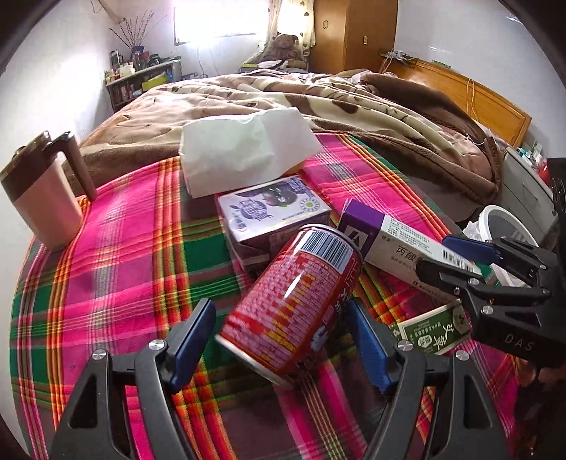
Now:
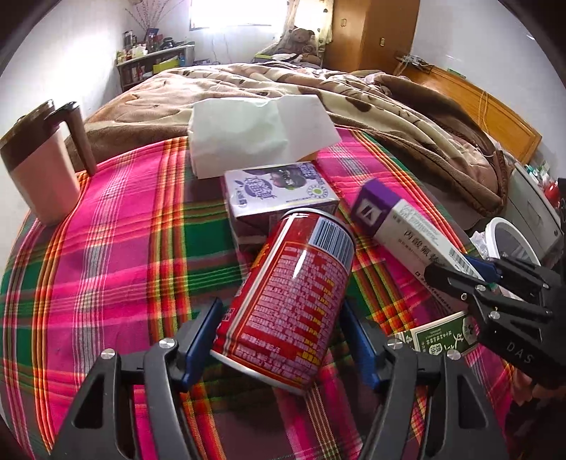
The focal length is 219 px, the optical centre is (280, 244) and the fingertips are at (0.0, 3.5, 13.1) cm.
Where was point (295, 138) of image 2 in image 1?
[281, 151]
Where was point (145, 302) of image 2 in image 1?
[152, 316]
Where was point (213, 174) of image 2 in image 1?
[207, 192]
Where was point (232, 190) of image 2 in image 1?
[230, 215]
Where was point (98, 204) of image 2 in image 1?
[101, 228]
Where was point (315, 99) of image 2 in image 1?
[297, 112]
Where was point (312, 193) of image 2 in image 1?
[304, 207]
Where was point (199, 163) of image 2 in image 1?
[192, 182]
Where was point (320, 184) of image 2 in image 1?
[310, 197]
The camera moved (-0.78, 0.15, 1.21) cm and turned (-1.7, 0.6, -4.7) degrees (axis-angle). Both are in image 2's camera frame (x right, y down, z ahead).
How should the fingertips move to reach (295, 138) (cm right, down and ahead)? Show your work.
Match in image 1: (281, 151)
Lens distortion: small
Corrected for the turn = (281, 151) rotated by (1.7, -0.6, 4.7) degrees = (287, 144)
Disparity in x = 287 - 295 = -8 px, too small to triangulate
Estimated depth ≈ 17.8 cm
Right of the camera ≈ 1.4 cm
Down from the camera ≈ -9.5 cm
From the fingertips = (right, down, depth) - fingertips = (1.4, -9.5, 17.8) - (0.0, 3.5, 13.1) = (1.4, -13.0, 4.7) cm
Would the fingertips close on that exact spot? no
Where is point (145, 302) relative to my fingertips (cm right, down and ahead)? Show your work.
Match in image 1: (152, 316)
Lens distortion: too large to triangulate
Estimated depth ≈ 12.1 cm
Right of the camera ≈ -8.9 cm
Down from the camera ≈ 3.8 cm
From the fingertips = (right, down, depth) - fingertips = (-8.9, 3.8, 12.1) - (0.0, 3.5, 13.1) = (-8.9, 0.3, -1.0) cm
Would the fingertips close on that exact spot? no
